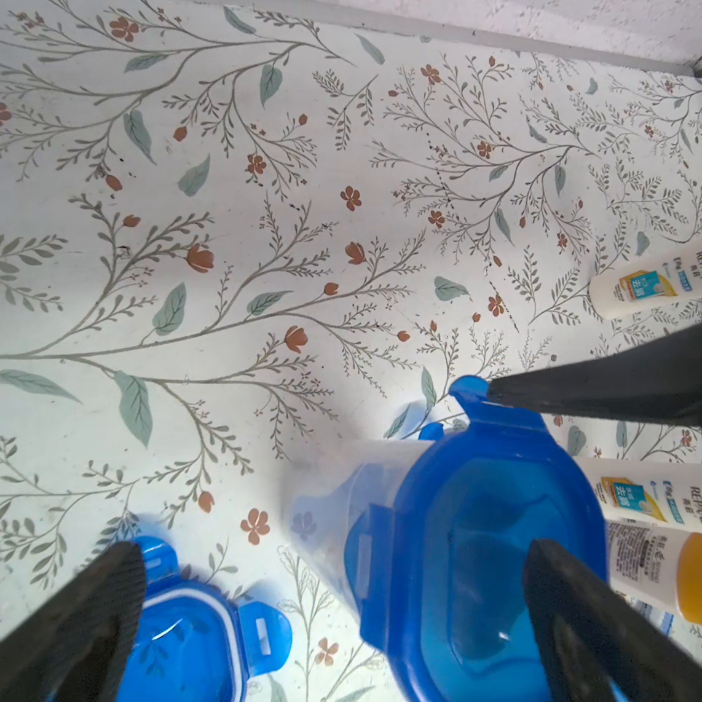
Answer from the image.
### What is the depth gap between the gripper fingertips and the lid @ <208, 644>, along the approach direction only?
Roughly 5.7 centimeters.

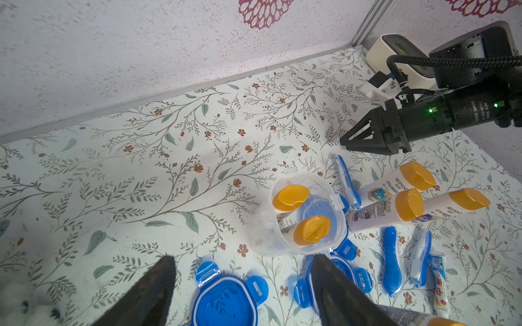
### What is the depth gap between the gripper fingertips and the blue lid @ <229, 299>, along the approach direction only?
Roughly 8.0 centimeters.

